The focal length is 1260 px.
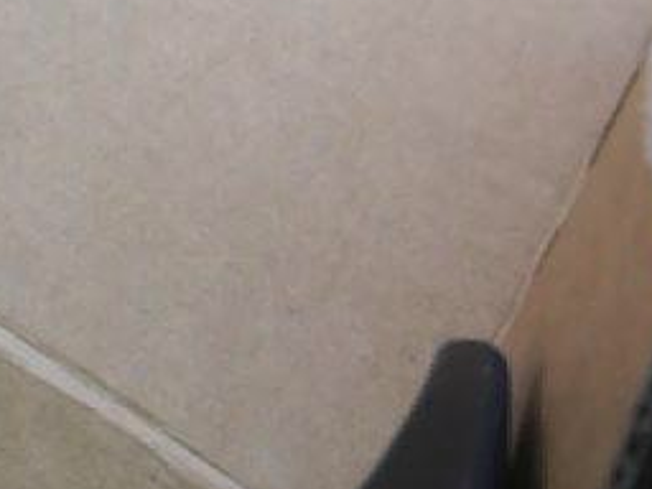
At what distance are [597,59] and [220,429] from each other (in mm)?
93

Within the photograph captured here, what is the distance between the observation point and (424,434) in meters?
0.101

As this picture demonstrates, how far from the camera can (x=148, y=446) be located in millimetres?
235

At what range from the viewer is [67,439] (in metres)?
0.241

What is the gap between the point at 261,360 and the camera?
0.728 feet

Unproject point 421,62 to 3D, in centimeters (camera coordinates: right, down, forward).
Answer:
(1.5, -2.9, 20.0)

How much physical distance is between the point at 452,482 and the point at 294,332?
4.98 inches

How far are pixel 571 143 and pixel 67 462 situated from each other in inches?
4.33

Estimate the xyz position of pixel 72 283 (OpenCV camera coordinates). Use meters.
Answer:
(-0.044, 0.006, 0.232)

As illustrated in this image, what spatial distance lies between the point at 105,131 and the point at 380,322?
5.8cm

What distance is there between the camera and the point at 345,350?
8.51 inches

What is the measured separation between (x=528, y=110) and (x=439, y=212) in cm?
2.3

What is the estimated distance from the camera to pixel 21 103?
227mm

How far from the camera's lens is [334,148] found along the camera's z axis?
0.208 m

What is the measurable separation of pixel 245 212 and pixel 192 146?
14mm

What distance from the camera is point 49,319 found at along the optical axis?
0.773 feet

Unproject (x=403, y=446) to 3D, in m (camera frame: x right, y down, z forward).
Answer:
(0.006, 0.016, 0.100)

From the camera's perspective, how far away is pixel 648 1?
18.5 cm
